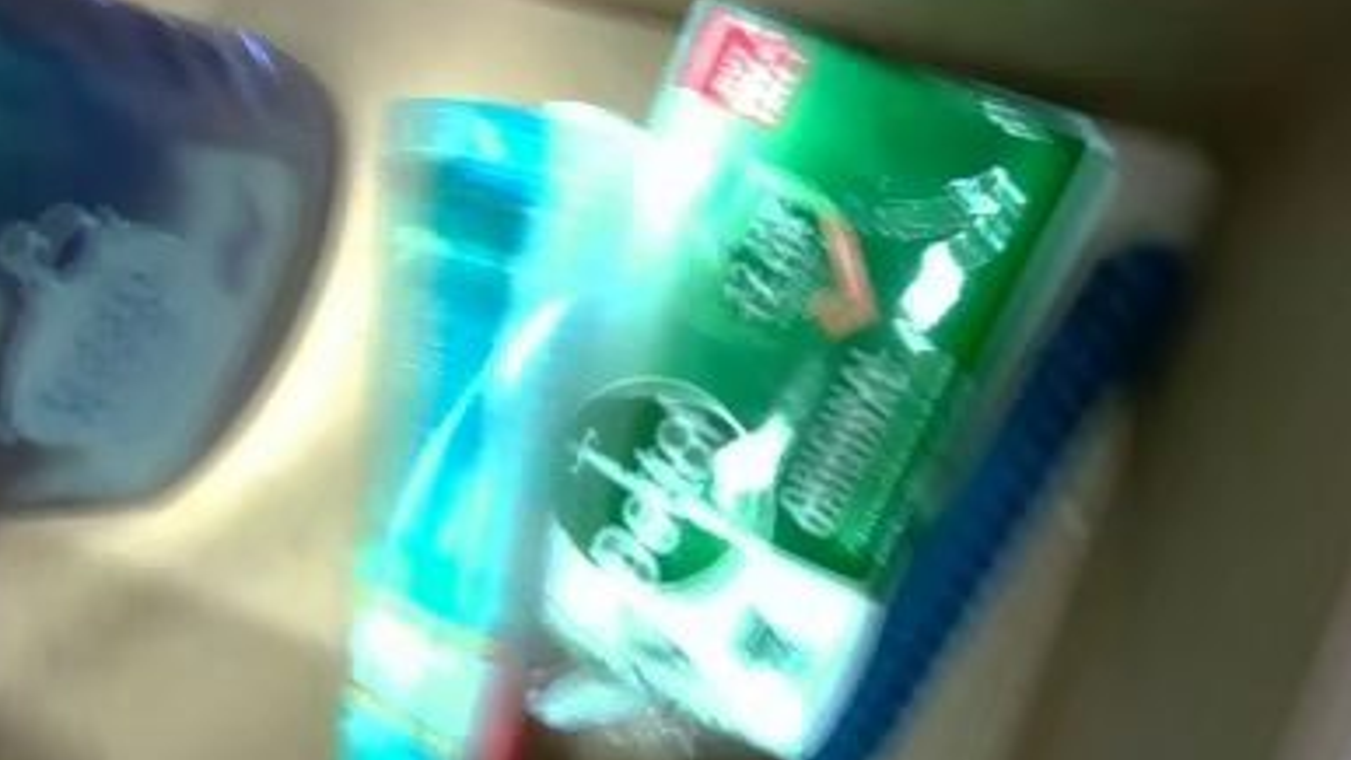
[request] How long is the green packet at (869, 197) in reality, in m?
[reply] Estimated 0.088 meters.
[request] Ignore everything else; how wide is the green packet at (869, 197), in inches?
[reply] Somewhere near 1.9 inches.
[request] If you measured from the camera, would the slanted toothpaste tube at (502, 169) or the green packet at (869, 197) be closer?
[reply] The slanted toothpaste tube is closest.
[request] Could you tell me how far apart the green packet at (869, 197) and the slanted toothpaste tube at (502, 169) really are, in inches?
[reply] About 2.0 inches.
